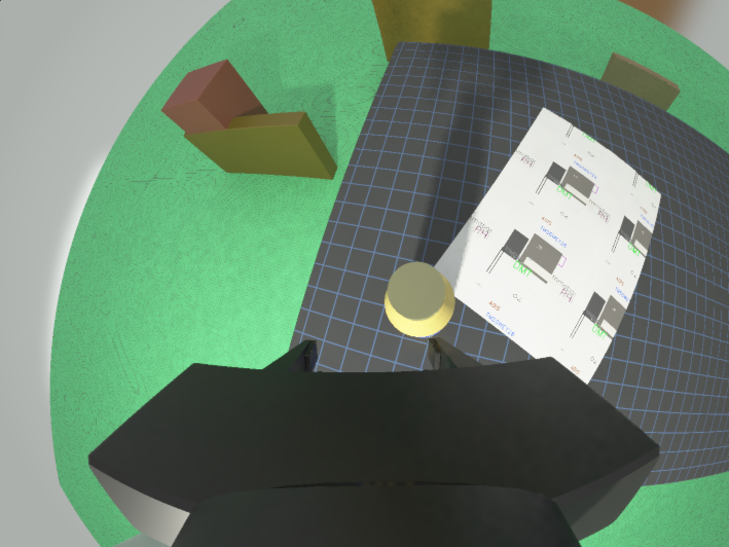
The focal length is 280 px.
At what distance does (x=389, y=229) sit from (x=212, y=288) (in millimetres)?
1478

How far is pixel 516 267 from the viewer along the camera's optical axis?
0.26 meters

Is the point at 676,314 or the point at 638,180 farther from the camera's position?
the point at 638,180

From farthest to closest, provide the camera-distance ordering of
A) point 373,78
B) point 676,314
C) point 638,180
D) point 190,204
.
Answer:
point 190,204, point 373,78, point 638,180, point 676,314

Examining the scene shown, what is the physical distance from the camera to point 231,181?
64.07 inches

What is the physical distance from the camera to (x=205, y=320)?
4.704 ft

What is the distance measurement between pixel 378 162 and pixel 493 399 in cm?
30.9

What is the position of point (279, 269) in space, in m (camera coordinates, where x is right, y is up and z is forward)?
(-0.429, 0.018, 1.386)

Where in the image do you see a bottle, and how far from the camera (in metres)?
[418, 299], 0.142 metres

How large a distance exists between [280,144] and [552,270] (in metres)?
1.25

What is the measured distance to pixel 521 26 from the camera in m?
1.46

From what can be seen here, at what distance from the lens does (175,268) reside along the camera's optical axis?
158.7 centimetres

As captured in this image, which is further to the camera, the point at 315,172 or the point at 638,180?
the point at 315,172

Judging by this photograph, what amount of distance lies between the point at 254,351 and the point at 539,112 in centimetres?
142.9

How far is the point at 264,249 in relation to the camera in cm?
143.6

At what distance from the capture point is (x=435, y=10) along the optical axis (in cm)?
108.9

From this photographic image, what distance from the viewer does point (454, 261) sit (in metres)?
0.28

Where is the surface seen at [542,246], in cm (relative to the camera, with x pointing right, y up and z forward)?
(18.7, 2.9, 25.8)
